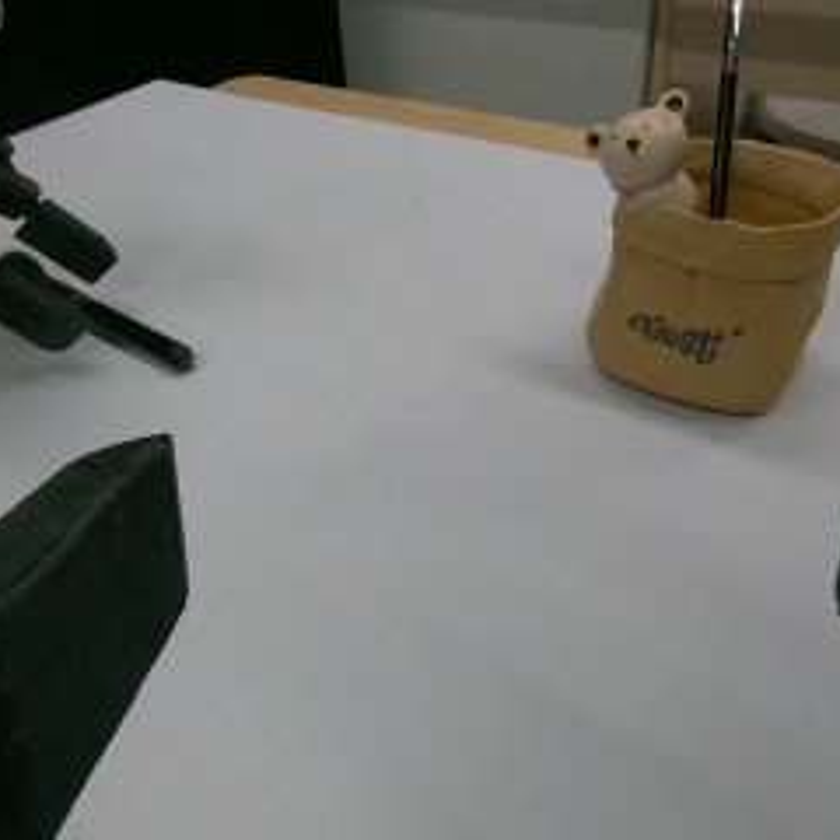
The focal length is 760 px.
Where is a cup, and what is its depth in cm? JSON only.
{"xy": [708, 302], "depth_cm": 25.1}
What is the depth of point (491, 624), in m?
0.221
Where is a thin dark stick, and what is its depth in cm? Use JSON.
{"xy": [726, 138], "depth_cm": 27.2}
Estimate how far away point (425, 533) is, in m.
0.249
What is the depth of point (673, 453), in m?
0.269
